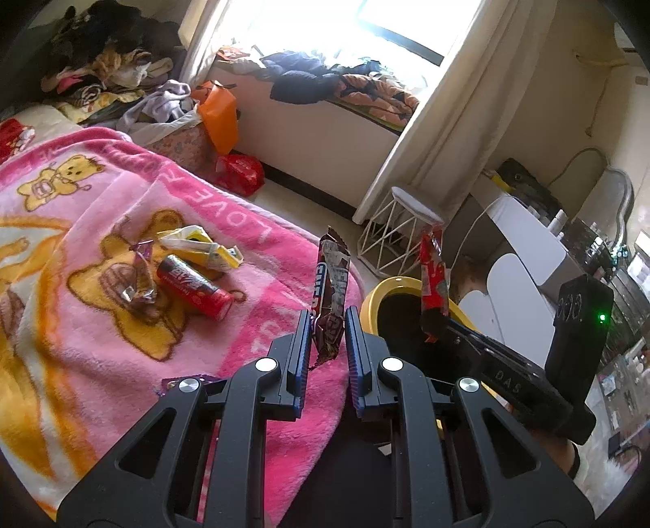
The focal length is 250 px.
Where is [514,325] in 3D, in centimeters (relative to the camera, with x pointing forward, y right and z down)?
(55.8, 55.1, 19.6)

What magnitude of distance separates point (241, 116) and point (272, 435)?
173.1 centimetres

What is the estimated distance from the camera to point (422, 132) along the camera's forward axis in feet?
3.541

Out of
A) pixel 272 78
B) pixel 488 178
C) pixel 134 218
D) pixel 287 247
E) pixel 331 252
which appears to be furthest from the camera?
pixel 272 78

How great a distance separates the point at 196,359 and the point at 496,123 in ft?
5.134

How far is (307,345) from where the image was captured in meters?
0.098

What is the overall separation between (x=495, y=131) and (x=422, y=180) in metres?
0.541

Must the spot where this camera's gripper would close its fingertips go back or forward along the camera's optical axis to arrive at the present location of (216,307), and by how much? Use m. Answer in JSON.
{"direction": "forward", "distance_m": 0.107}

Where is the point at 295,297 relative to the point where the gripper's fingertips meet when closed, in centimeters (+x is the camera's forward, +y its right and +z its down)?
(19.5, -3.8, 1.6)

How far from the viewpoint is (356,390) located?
2.96 inches

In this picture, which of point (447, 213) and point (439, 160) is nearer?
point (439, 160)

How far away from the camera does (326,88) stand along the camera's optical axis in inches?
46.63

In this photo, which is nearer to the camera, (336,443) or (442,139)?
(336,443)

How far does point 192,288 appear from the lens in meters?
0.236

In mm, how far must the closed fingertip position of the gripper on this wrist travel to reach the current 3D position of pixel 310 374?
155

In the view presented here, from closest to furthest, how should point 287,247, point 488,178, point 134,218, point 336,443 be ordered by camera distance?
point 336,443
point 134,218
point 287,247
point 488,178

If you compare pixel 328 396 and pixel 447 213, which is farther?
pixel 447 213

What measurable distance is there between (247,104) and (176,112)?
511 millimetres

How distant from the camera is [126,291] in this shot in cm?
20.8

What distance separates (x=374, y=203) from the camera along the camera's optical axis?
4.251 ft

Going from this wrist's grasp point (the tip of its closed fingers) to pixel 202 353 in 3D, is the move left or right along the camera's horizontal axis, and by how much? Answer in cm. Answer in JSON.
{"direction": "left", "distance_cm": 12.0}

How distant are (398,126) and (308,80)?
58.4 cm

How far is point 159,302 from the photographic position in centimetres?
22.7

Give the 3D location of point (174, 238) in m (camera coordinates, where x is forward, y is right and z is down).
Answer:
(0.275, -0.190, -0.025)

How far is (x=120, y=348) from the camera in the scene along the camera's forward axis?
0.165 metres

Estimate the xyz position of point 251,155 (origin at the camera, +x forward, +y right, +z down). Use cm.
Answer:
(151.4, -48.9, -68.3)

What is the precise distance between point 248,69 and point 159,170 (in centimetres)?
139.3
